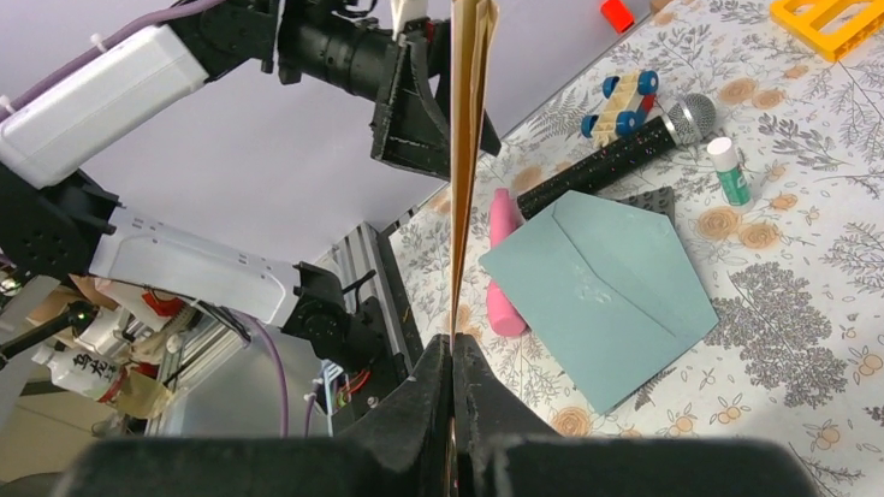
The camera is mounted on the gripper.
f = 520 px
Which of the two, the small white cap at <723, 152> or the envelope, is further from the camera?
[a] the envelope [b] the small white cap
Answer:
a
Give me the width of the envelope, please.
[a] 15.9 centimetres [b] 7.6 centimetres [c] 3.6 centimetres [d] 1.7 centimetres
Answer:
a
